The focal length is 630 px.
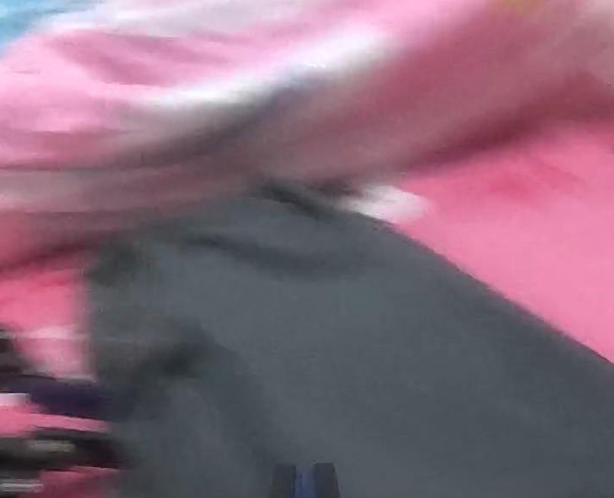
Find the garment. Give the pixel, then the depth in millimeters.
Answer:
[354,357], 317 millimeters

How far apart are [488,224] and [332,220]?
0.124 m

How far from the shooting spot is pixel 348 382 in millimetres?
296

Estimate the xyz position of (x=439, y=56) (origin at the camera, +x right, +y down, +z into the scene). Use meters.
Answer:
(0.139, -0.207, 0.649)

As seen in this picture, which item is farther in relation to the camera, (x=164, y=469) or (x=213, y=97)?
(x=213, y=97)

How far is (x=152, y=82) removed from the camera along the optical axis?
0.690 m

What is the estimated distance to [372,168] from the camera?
26.80 inches

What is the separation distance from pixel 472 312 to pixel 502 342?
0.122 feet

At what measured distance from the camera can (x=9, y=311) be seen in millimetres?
566

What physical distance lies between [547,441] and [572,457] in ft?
0.046

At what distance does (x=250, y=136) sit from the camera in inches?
24.86

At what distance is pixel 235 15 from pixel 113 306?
40.1 centimetres

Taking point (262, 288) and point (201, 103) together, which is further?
point (201, 103)

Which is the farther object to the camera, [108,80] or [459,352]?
[108,80]

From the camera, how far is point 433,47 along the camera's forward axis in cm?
64.0

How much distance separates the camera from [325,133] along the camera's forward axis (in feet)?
2.147

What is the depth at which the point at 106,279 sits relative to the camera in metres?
0.508

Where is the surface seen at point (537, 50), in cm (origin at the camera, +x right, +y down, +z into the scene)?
(26.9, -24.0, 69.6)
